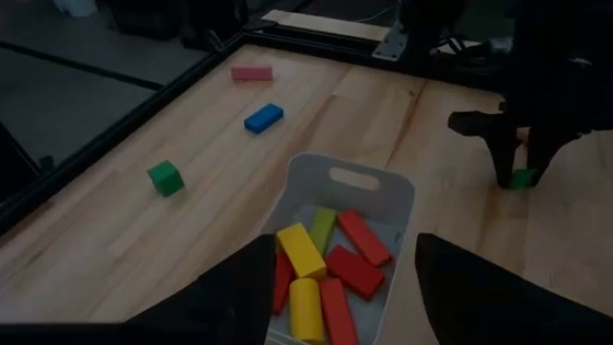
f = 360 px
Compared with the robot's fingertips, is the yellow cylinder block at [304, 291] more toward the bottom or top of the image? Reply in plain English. The yellow cylinder block at [304, 291] is closer to the bottom edge than the robot's fingertips.
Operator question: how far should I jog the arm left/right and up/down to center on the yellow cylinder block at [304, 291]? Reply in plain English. Lining the jaws up with the yellow cylinder block at [304, 291] requires a translation of 21mm left and 150mm down.
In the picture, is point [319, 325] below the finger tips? Yes.
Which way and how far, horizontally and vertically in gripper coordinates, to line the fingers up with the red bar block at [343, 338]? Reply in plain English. The in-plane displacement from the gripper axis to the red bar block at [343, 338] amounts to 14mm right and 178mm down.
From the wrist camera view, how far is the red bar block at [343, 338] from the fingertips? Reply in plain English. The distance separating the red bar block at [343, 338] from the fingertips is 237mm.
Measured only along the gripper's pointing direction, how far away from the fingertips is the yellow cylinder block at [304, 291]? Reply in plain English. Moving straight along its axis, the tool tip reaches the level of the yellow cylinder block at [304, 291] after 187mm.
